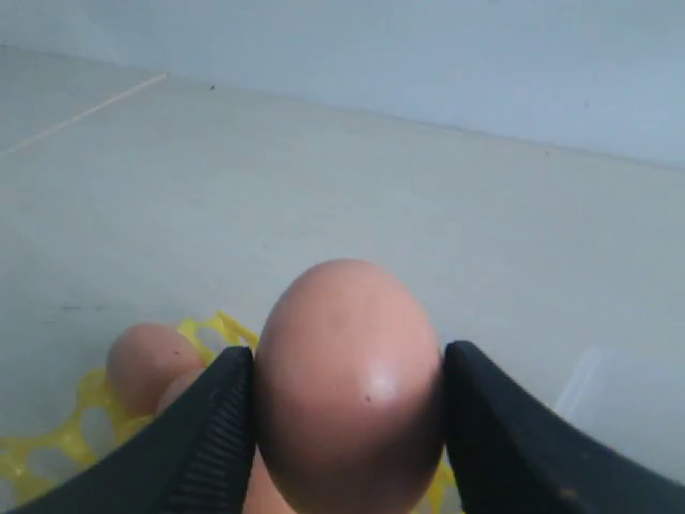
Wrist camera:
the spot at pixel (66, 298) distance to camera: 0.41 metres
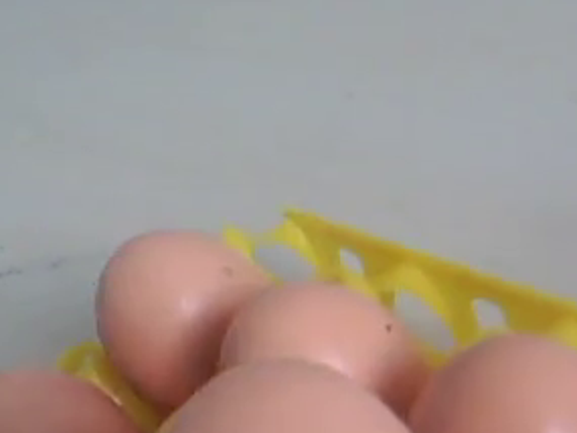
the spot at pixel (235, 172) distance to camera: 0.38 metres
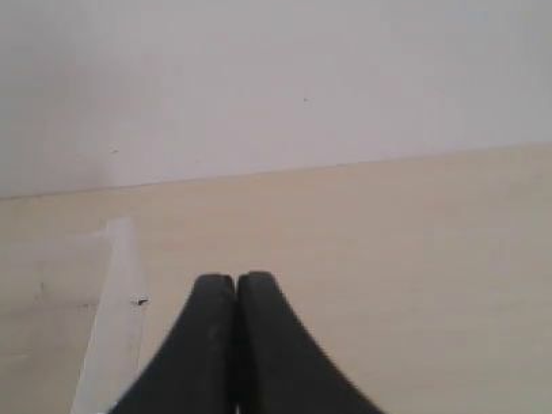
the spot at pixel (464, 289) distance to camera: 0.52 metres
